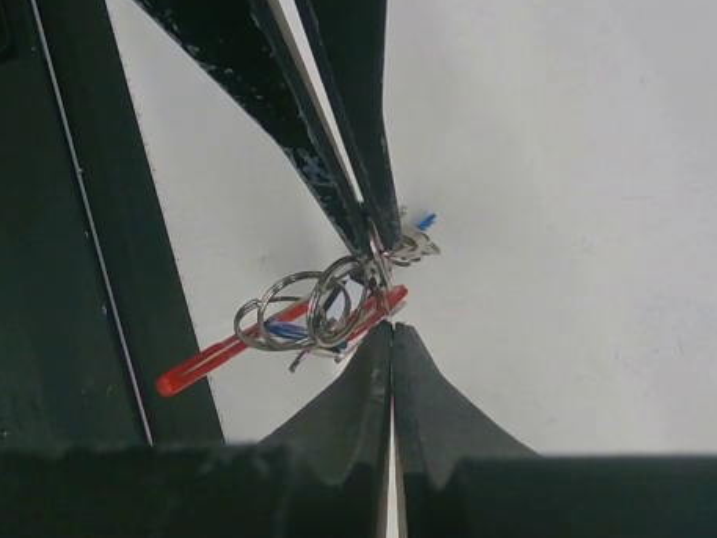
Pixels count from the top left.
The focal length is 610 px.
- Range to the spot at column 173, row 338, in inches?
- About 12.6 in.
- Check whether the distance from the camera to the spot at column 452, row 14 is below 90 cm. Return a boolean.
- True
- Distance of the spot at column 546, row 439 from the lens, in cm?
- About 33.8 cm.
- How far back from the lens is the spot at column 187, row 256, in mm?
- About 328 mm.
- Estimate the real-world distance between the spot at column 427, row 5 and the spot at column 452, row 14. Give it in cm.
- About 1.6 cm.
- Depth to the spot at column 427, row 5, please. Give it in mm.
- About 367 mm.
